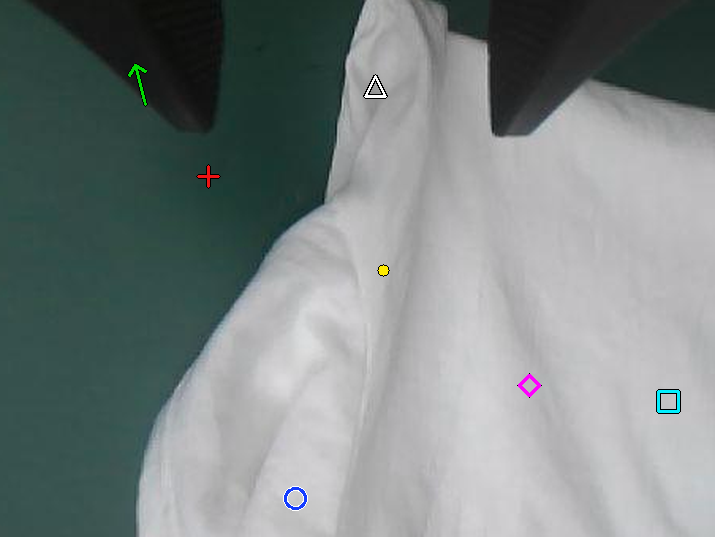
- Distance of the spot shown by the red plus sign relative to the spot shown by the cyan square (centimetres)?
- Approx. 18.5 centimeters.
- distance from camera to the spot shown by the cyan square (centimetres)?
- Approx. 28.6 centimeters.
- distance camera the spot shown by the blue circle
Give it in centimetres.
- Approx. 26.4 centimeters.
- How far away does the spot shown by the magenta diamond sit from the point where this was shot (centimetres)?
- Approx. 28.0 centimeters.
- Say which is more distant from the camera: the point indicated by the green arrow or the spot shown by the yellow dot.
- The spot shown by the yellow dot.
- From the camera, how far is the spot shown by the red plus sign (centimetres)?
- Approx. 27.4 centimeters.
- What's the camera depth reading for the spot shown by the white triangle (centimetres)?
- Approx. 26.1 centimeters.
